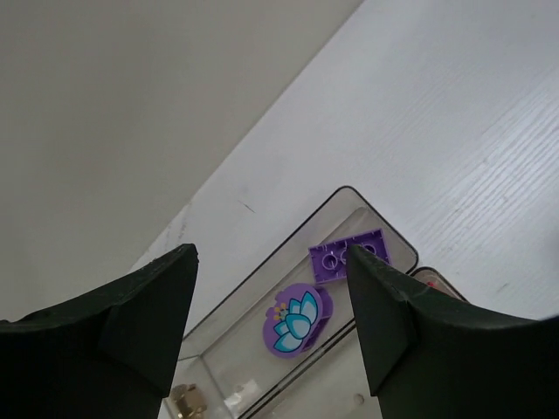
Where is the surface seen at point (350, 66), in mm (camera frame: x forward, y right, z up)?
(338, 68, 147)

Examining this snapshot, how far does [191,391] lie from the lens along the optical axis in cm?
29.9

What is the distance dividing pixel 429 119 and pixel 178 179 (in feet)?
0.839

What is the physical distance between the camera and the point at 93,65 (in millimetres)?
328

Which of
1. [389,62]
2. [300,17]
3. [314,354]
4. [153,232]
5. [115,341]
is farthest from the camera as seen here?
[153,232]

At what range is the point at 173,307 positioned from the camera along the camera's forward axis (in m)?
0.119

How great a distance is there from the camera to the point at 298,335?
270mm

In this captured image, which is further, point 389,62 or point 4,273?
point 4,273

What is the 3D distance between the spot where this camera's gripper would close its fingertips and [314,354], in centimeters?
18.0

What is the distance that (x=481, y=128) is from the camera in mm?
276

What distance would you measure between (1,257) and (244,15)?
348 mm

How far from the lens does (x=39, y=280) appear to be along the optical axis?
1.178ft

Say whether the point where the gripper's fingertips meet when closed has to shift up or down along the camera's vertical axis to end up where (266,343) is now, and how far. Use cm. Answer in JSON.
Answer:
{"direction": "down", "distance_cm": 8.9}

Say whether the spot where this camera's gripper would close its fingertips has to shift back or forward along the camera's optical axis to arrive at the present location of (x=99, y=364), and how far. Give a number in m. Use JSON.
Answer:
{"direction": "back", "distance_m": 0.077}

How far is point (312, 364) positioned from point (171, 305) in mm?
210

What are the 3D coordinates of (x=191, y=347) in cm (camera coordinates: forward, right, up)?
(33.7, -8.9, -13.2)

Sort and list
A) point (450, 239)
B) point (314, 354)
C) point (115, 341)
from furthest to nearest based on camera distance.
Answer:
point (314, 354) → point (450, 239) → point (115, 341)

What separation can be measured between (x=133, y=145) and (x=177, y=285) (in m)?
0.268

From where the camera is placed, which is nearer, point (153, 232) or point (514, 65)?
point (514, 65)

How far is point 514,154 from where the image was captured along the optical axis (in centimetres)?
26.3

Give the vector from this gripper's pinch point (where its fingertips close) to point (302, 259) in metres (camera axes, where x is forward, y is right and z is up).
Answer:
(0.168, 0.025, -0.026)

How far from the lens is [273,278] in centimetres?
32.6

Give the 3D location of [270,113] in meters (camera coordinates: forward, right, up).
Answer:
(0.367, -0.013, 0.109)

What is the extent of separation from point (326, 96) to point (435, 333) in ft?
1.036

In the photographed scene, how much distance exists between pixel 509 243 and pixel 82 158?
1.276 feet

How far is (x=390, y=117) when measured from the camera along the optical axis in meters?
0.310

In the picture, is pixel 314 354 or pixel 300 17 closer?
pixel 314 354
